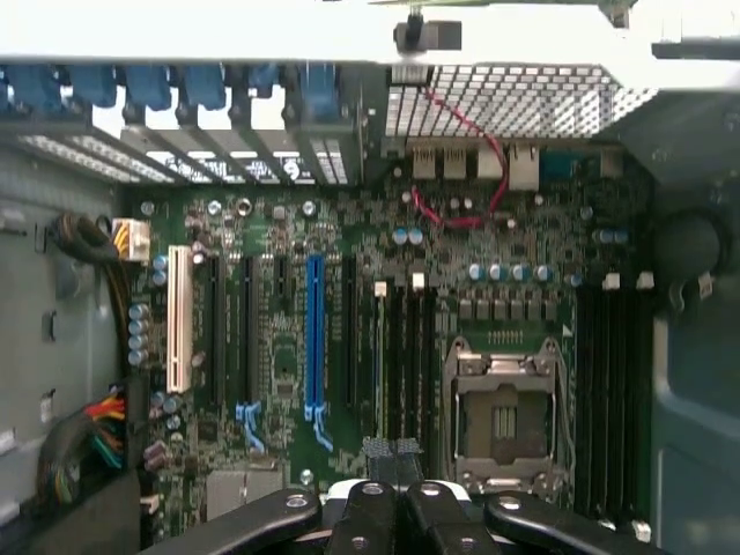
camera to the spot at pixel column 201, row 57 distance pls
13.1 centimeters
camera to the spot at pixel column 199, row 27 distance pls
13.1 centimeters
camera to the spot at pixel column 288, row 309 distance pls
28.2 centimeters
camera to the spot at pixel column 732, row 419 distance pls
22.3 centimeters
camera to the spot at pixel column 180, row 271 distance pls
26.8 centimeters
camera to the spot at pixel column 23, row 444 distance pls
20.6 centimeters
